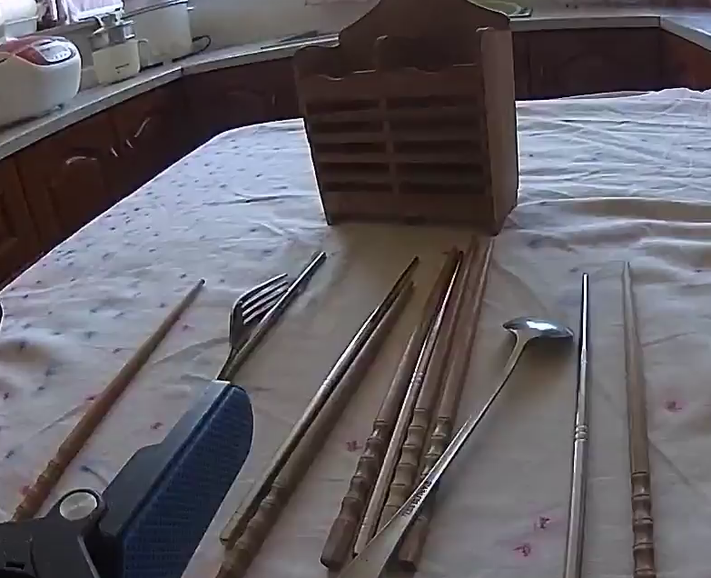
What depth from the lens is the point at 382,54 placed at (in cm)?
35.1

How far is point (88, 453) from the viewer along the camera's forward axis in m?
0.251

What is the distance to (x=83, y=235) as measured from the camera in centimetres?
52.7

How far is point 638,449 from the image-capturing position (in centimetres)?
18.7

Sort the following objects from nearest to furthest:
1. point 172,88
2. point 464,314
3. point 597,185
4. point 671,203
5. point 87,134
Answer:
point 464,314, point 671,203, point 597,185, point 87,134, point 172,88

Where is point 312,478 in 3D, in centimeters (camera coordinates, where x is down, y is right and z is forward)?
(7.7, -2.0, 21.9)

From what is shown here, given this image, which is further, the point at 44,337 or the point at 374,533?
the point at 44,337

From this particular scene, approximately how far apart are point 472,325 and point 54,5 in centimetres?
210.0

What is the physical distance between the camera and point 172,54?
1893 mm

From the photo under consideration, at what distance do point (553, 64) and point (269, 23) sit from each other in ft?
3.969

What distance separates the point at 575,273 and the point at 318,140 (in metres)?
0.211

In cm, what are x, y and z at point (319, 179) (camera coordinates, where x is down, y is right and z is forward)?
(-8.3, -2.9, 42.7)

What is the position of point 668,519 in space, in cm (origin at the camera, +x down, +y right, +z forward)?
(8.3, 10.2, 15.9)

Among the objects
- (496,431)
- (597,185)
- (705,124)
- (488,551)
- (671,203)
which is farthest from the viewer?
(705,124)

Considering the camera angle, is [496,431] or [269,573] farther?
[496,431]

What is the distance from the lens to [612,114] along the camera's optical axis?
0.568 metres

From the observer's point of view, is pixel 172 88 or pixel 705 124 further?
pixel 172 88

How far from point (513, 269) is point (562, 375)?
0.102 metres

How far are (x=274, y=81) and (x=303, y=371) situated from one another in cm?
143.9

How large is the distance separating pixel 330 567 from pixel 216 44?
2.292m

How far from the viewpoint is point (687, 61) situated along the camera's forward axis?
0.958 metres

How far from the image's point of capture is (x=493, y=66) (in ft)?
1.089

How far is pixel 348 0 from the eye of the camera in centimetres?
186.4
